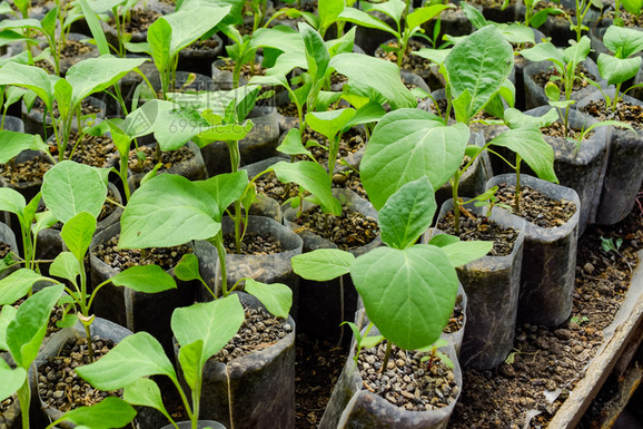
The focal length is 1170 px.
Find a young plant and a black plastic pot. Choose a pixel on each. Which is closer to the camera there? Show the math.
Young plant: pixel (402, 271), depth: about 64.6 cm
Black plastic pot: pixel (491, 298), depth: about 80.4 cm
Depths: 64.6 < 80.4
Answer: young plant
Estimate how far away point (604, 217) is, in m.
0.974
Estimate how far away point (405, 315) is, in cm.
63.4
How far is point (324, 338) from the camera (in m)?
0.871
